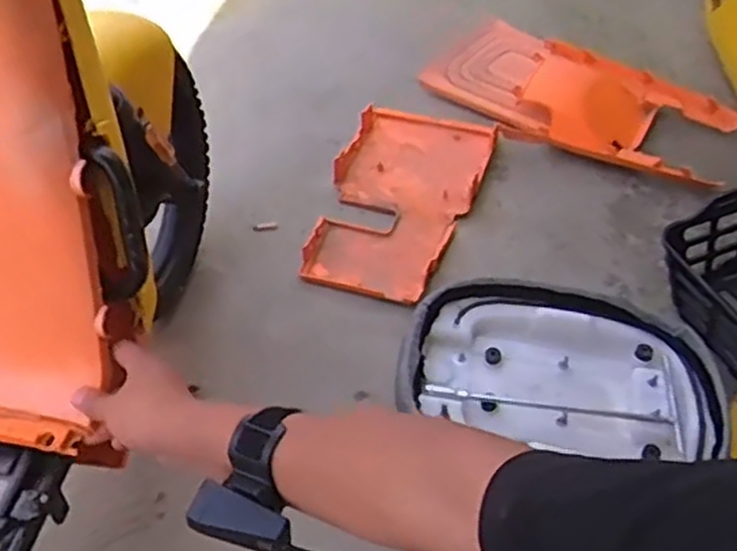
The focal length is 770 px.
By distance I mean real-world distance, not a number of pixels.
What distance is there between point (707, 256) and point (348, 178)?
1.806ft

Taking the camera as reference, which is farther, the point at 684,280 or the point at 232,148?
the point at 232,148

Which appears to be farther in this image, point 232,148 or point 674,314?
point 232,148

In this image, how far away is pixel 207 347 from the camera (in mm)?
1045

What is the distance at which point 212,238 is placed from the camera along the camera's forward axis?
117.7cm

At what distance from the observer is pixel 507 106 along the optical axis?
53.66 inches

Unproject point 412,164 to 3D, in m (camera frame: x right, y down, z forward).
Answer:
(0.074, -0.187, 1.298)

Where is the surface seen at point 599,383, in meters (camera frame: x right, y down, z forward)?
(0.277, 0.131, 0.928)

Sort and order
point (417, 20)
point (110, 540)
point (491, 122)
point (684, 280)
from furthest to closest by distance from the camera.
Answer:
point (417, 20) → point (491, 122) → point (684, 280) → point (110, 540)

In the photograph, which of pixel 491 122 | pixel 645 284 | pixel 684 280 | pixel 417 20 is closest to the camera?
pixel 684 280

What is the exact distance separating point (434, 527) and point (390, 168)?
0.884 metres

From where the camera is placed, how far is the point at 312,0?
5.169 ft

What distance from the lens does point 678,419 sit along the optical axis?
870mm

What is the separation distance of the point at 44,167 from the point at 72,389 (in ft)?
0.658

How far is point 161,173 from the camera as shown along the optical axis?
2.975ft

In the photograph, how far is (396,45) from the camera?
148.2 cm

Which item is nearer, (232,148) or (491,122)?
(232,148)

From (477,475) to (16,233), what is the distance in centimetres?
39.2

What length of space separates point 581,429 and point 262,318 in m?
0.455

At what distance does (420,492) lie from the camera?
0.468 meters

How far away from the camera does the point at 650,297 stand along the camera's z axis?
1118mm

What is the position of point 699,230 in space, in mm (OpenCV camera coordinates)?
(468, -63, 1103)

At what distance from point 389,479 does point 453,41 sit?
3.904ft
